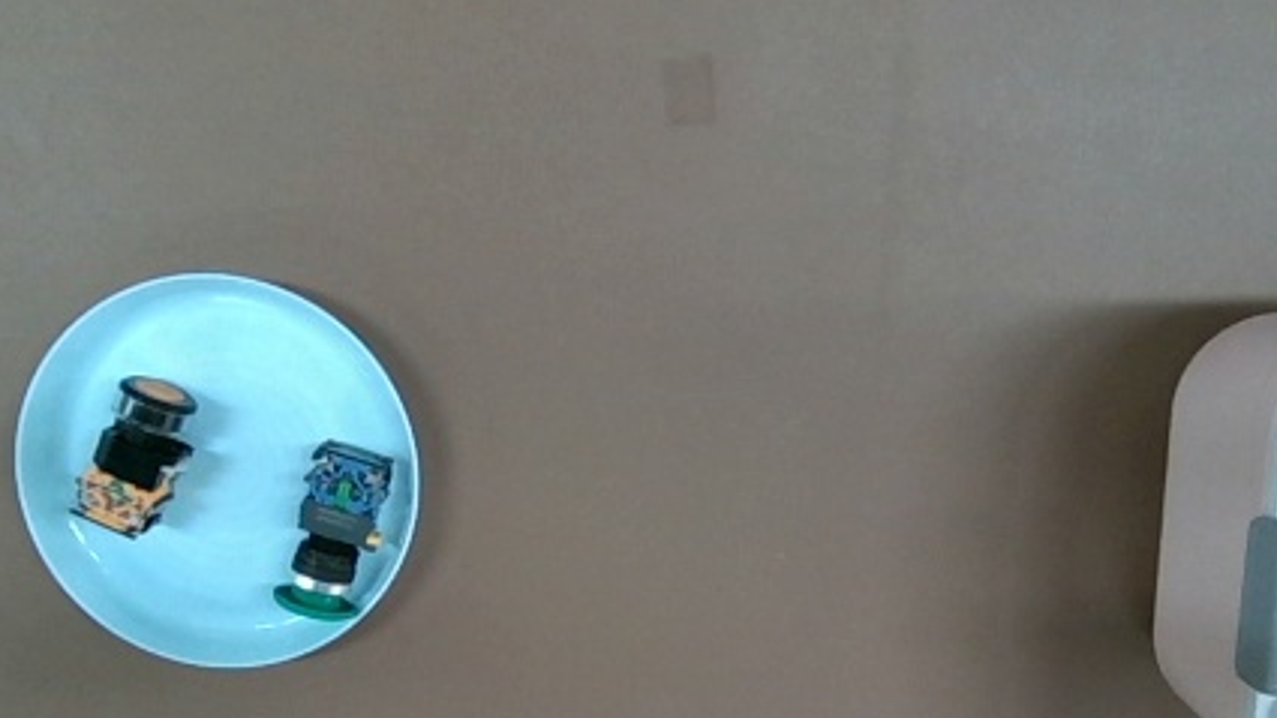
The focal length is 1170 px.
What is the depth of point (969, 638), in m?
0.577
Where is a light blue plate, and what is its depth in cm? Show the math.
Pixel: (280, 377)
Opposite edges: (16, 470), (416, 470)
Size in the image = 416 − 16 = 400 px
Real size ≈ 18.4 cm
Depth = focal length × real size ÷ size in the image = 1170 × 18.4 ÷ 400 = 53.8 cm
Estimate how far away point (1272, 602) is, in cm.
41.7
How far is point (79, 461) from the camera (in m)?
0.546
